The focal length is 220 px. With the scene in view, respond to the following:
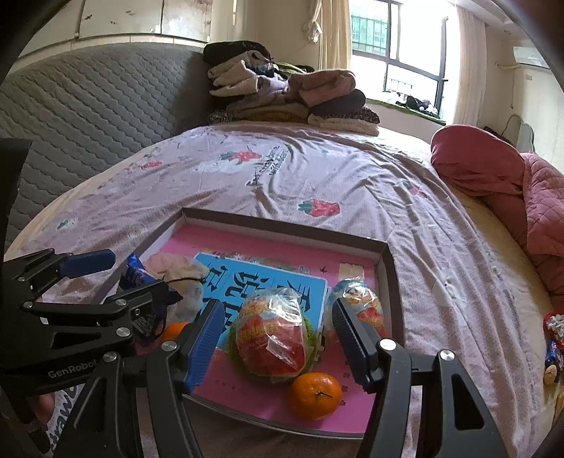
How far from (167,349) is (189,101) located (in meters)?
1.274

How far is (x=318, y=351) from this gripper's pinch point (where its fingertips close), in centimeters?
8.0

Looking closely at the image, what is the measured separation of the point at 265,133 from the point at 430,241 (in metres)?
0.679

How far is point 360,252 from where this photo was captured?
0.879 feet

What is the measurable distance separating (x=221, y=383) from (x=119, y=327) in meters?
0.105

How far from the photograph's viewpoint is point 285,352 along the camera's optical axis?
4.65 inches

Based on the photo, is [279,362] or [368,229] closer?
[279,362]

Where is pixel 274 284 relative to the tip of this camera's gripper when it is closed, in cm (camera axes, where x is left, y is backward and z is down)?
(0.7, -10.7, 0.5)

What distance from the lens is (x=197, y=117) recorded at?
100.8 centimetres

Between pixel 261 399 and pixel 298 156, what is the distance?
54.3 cm

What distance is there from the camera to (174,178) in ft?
1.454

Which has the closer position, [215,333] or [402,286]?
[215,333]

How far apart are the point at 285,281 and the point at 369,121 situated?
1.108 m

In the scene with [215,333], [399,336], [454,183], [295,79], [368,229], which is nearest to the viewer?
[215,333]

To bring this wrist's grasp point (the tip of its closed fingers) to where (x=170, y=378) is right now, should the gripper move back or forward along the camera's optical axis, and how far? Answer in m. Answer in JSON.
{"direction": "back", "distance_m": 0.073}

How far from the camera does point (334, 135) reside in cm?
76.8

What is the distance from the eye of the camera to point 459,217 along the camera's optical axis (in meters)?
0.340

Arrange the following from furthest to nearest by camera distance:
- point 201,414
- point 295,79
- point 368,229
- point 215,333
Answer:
point 295,79, point 368,229, point 201,414, point 215,333

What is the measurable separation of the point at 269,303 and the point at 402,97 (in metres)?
3.129

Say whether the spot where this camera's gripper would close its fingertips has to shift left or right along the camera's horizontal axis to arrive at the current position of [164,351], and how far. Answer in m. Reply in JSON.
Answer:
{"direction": "left", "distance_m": 0.046}

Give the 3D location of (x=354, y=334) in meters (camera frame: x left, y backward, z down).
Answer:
(-0.033, -0.085, 0.038)

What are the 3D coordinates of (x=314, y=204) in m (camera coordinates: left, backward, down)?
(-0.061, -0.377, -0.076)

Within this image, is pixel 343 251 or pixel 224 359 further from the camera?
pixel 343 251

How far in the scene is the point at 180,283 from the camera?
0.187 metres

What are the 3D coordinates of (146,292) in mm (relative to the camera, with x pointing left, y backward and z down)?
(88, -122, 30)

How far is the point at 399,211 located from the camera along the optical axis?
14.57 inches

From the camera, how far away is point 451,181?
52.0 cm
